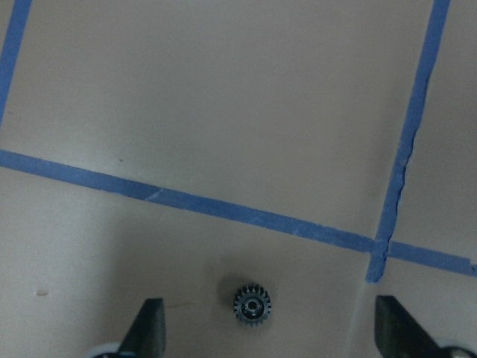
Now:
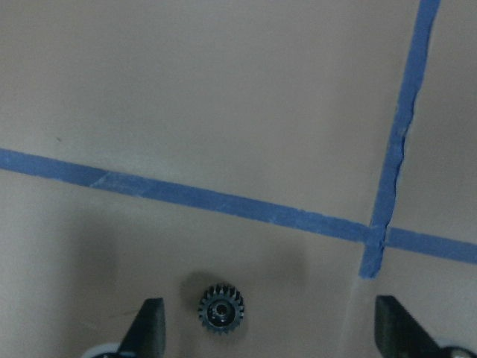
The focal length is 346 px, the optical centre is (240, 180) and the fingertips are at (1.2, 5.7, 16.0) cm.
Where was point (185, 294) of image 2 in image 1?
[222, 291]
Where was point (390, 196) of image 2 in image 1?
[392, 215]
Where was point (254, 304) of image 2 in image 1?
[278, 302]
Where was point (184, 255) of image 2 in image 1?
[222, 260]
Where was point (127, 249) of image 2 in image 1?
[173, 253]
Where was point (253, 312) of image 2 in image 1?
[277, 308]
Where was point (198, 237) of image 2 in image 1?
[234, 245]
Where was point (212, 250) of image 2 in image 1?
[245, 256]
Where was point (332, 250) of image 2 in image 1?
[344, 259]
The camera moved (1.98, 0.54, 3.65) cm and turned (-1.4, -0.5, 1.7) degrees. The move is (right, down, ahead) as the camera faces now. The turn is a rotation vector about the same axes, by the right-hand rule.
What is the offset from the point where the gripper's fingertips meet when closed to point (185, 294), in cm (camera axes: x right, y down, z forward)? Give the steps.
In image 1: (222, 291)
Lens distortion: small
With the camera's turn undone = (222, 291) rotated by (1.4, 0.5, -1.7) degrees = (228, 282)
Disparity in x = 228 - 185 = 43 px
Pixels from centre = 228 - 240 = -12 px
Depth = (focal length * move right - pixels from centre * move ahead) / disparity = (346 * 1.98 - (-12) * 3.65) / 43 = (685.08 - (-43.8)) / 43 = 728.88 / 43 = 17.0 cm
Right of the camera = (x - centre x) * depth / focal length = (185 - 240) * 17.0 / 346 = -2.7 cm
Down from the camera = (y - centre y) * depth / focal length = (294 - 180) * 17.0 / 346 = 5.6 cm
Offset = (right, down, depth) - fingertips = (-2.7, 5.6, 17.0) - (1.2, 5.7, 16.0) = (-3.9, -0.1, 1.0) cm
If I closed now, would that point be between the fingertips? maybe
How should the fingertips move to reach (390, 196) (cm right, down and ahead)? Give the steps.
In image 1: (392, 215)
Lens distortion: small
With the camera's turn undone = (392, 215) rotated by (1.4, 0.5, -1.7) degrees = (396, 202)
Disparity in x = 396 - 390 = 6 px, too small to triangulate
Depth ~ 17.1 cm
Right of the camera = (x - centre x) * depth / focal length = (390 - 240) * 17.1 / 346 = 7.4 cm
Down from the camera = (y - centre y) * depth / focal length = (196 - 180) * 17.1 / 346 = 0.8 cm
Offset = (right, down, depth) - fingertips = (7.4, 0.8, 17.1) - (1.2, 5.7, 16.0) = (6.2, -4.9, 1.1) cm
If I closed now, would that point be between the fingertips? no
